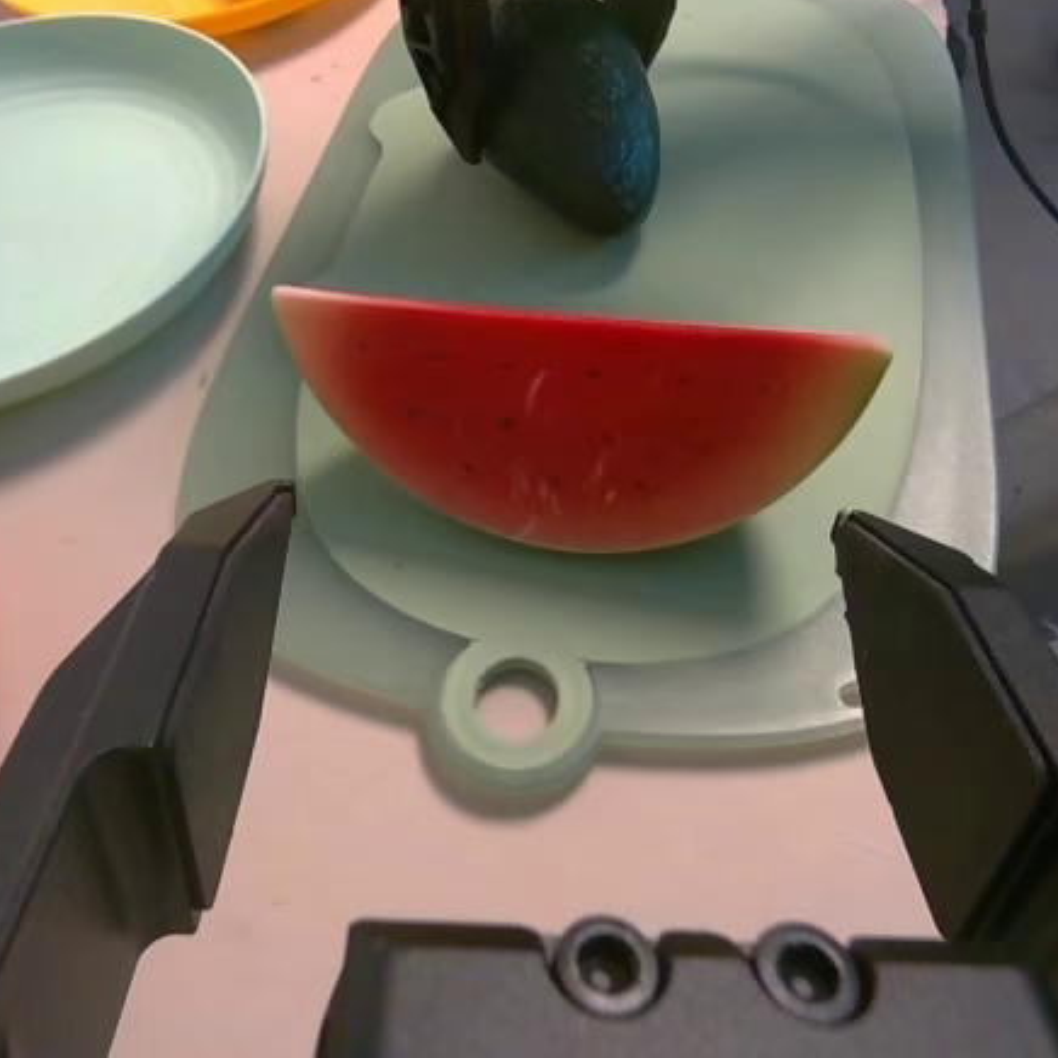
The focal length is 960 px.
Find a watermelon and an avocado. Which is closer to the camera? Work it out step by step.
Watermelon: pixel (573, 433), depth: about 19.4 cm
Avocado: pixel (573, 112), depth: about 27.0 cm
Depths: 19.4 < 27.0
Answer: watermelon
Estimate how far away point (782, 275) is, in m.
0.272
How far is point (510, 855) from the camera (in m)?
0.189
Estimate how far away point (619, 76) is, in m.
0.268
